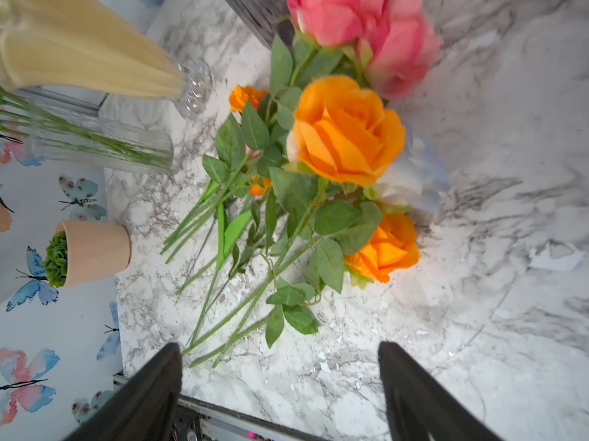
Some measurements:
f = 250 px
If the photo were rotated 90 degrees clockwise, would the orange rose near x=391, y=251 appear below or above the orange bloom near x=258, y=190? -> below
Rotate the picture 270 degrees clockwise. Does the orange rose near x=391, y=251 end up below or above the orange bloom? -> above
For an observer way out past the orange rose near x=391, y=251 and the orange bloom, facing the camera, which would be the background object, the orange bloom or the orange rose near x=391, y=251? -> the orange rose
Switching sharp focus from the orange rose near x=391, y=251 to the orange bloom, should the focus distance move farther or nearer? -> farther
